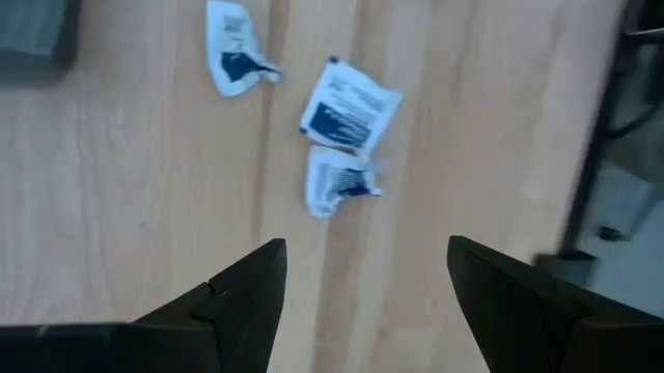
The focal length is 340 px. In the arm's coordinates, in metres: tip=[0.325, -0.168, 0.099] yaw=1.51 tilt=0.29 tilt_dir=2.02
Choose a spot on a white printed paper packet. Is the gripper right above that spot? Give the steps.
White printed paper packet: at (339, 172)
Where the gripper would land: (311, 189)
Error right in the picture ≈ 0.017 m
Error up in the picture ≈ 0.010 m
Picture right, in the arm's axes = (cos(yaw), sin(yaw)) = (cos(1.51), sin(1.51)) = (0.061, 0.998)
Picture up, in the arm's axes = (-sin(yaw), cos(yaw)) = (-0.998, 0.061)
Move = error right × picture right + error up × picture up = 0.017 × (0.061, 0.998) + 0.010 × (-0.998, 0.061) = (-0.009, 0.018) m
Target = tip + move = (0.325, -0.168) + (-0.009, 0.018) = (0.316, -0.150) m
Length of the move = √((-0.009)² + 0.018²) = 0.02012 m
Lined up (within 0.02 m)? 0.02012 ≥ 0.02, so no
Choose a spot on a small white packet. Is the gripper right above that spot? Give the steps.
Small white packet: at (239, 65)
Where the gripper would land: (311, 189)
Error right in the picture ≈ -0.037 m
Error up in the picture ≈ 0.069 m
Picture right, in the arm's axes = (cos(yaw), sin(yaw)) = (cos(1.51), sin(1.51)) = (0.061, 0.998)
Picture up, in the arm's axes = (-sin(yaw), cos(yaw)) = (-0.998, 0.061)
Move = error right × picture right + error up × picture up = -0.037 × (0.061, 0.998) + 0.069 × (-0.998, 0.061) = (-0.071, -0.033) m
Target = tip + move = (0.325, -0.168) + (-0.071, -0.033) = (0.254, -0.201) m
Length of the move = √((-0.071)² + (-0.033)²) = 0.078 m
Lined up (within 0.02 m)? 0.078 ≥ 0.02, so no
